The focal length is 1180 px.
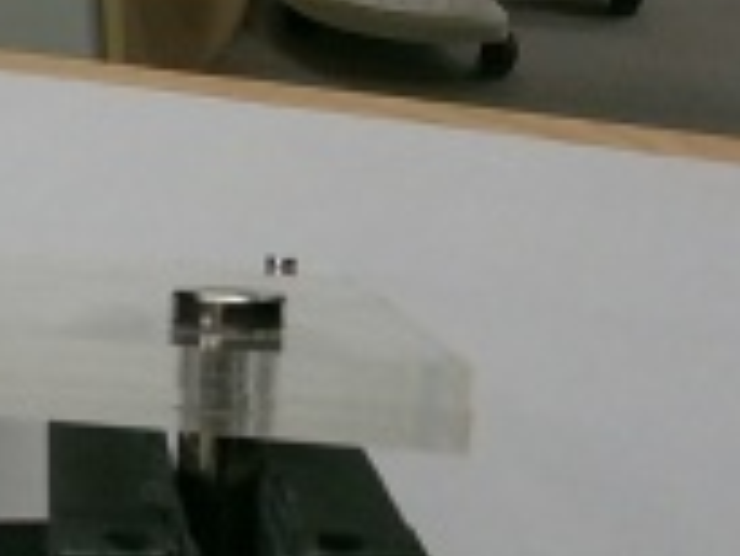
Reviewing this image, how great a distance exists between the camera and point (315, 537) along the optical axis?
0.08m

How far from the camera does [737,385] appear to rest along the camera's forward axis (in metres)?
0.29

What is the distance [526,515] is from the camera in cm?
24.9

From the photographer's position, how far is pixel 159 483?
85 millimetres

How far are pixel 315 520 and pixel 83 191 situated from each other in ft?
0.92

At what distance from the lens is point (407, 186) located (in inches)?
14.11

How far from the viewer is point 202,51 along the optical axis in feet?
5.91

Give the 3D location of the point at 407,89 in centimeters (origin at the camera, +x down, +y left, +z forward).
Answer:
(-27.0, -4.3, 179.3)

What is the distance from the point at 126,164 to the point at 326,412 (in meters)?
0.29

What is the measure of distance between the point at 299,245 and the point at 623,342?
0.09m

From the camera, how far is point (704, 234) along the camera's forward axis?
1.138ft

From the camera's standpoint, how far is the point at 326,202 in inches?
13.69

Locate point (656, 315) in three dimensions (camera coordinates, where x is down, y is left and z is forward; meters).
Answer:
(0.010, -0.067, 0.313)

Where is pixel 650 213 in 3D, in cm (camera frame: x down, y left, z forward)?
(-1.7, -7.4, 35.4)

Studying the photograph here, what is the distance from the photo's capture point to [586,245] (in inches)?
13.29
